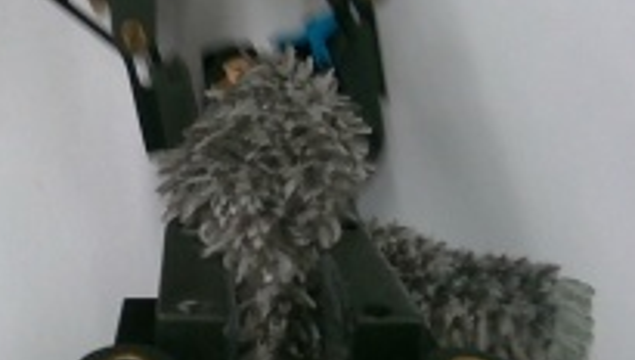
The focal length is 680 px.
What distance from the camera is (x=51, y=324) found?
0.179 m

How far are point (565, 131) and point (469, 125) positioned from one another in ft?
0.093

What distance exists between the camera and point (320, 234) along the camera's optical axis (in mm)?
93

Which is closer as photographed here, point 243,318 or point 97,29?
point 243,318

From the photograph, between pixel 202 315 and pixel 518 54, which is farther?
pixel 518 54

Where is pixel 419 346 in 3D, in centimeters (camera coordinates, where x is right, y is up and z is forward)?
(1.1, -1.8, 7.7)

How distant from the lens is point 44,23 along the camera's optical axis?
0.225 m

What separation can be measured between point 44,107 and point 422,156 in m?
0.121

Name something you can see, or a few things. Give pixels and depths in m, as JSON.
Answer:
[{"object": "grey fluffy cloth", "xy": [264, 172], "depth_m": 0.095}]

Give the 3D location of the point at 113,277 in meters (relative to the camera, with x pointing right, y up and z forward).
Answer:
(-0.059, -0.028, 0.187)

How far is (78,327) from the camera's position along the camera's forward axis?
17.9 cm

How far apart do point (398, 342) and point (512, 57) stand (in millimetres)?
177

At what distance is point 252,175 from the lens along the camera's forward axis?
9.5 cm

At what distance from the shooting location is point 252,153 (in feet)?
0.321

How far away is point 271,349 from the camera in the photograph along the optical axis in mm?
84

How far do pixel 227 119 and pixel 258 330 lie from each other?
0.036m

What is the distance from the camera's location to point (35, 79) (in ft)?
0.702

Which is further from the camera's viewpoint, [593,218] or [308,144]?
[593,218]
